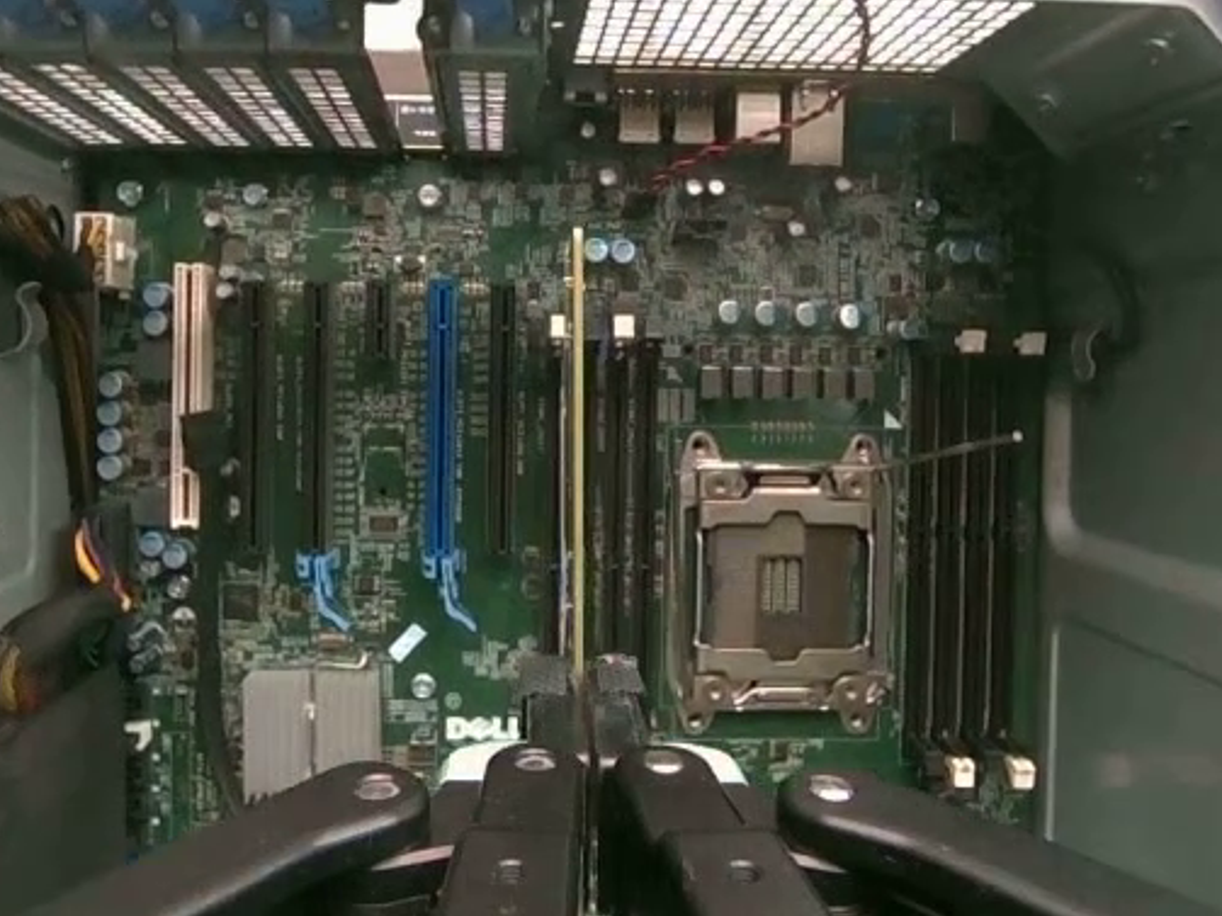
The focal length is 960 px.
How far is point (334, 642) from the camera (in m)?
0.32
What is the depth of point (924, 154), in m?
0.33
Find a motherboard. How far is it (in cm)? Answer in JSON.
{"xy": [448, 419], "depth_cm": 31.4}
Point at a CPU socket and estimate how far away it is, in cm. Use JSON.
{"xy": [778, 567], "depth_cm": 32.4}
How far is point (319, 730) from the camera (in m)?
0.31
